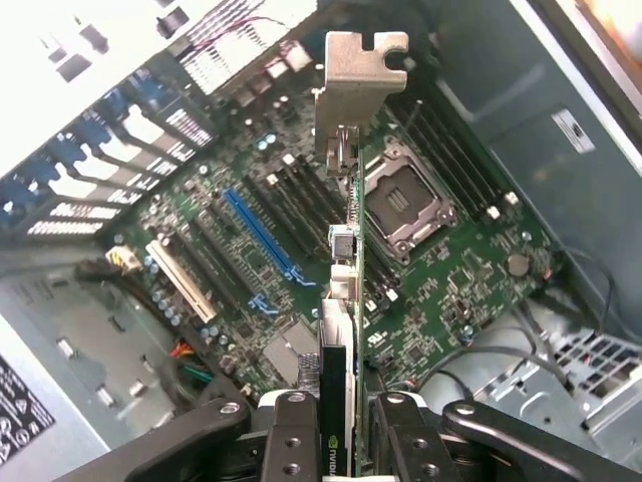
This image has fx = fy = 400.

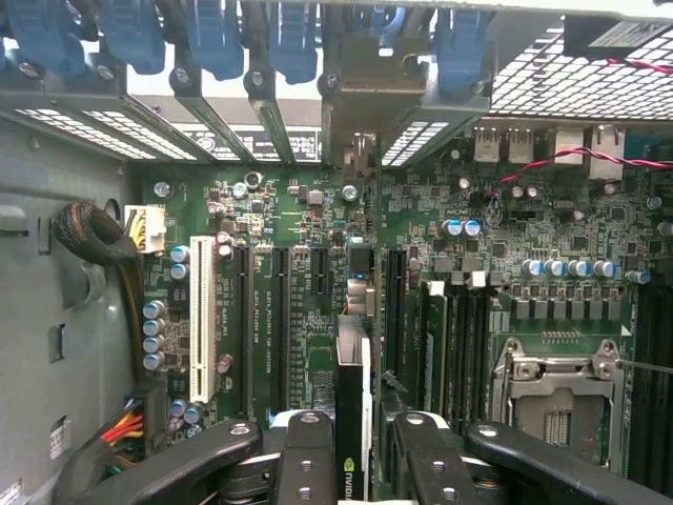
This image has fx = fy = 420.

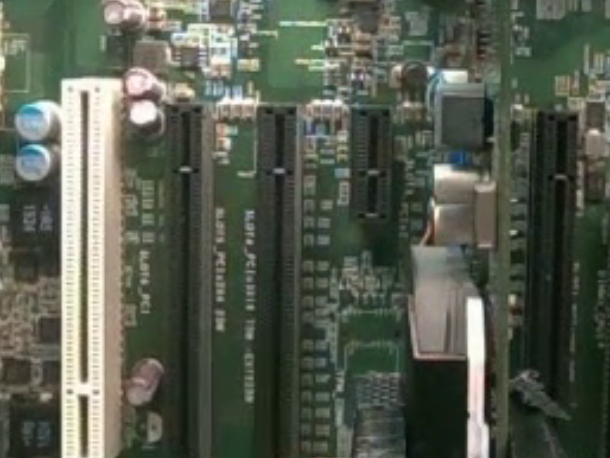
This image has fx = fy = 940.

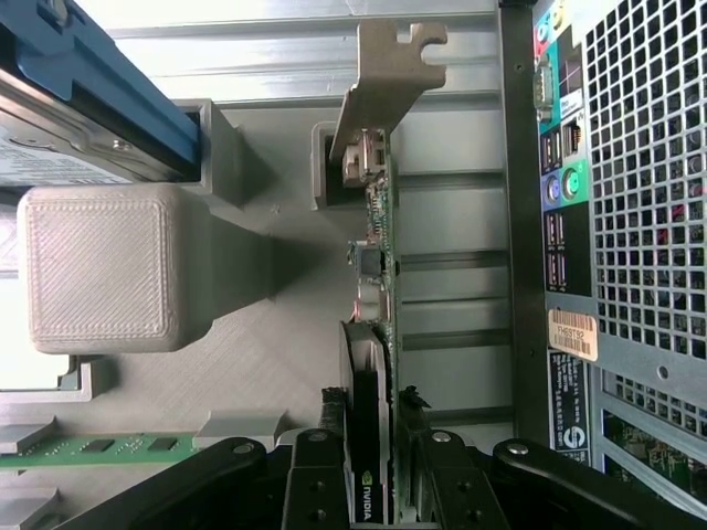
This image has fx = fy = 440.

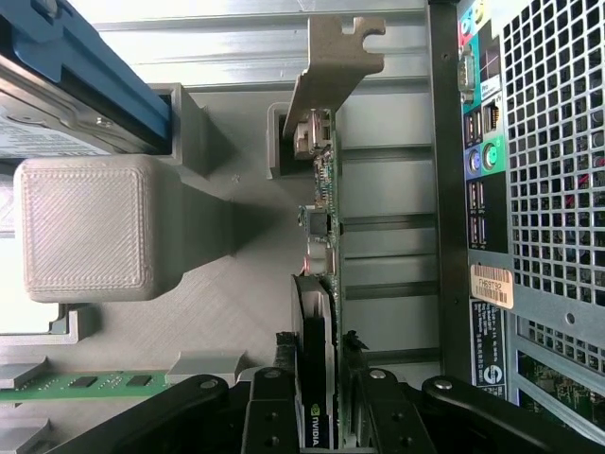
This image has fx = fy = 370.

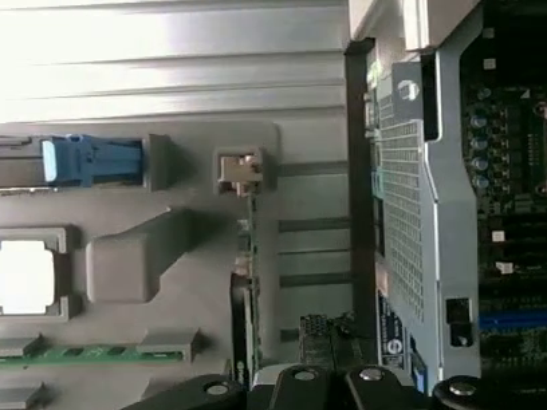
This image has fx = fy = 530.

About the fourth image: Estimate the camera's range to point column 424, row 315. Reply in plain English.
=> Its depth is about 218 millimetres.
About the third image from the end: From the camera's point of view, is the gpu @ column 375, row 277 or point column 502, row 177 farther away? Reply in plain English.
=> Farther: point column 502, row 177
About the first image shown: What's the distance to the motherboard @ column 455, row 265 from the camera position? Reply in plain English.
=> 360 millimetres.
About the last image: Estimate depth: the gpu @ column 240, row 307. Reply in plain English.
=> 303 millimetres, roughly.
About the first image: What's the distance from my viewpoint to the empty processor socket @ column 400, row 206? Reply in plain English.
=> The empty processor socket @ column 400, row 206 sits about 357 millimetres away.
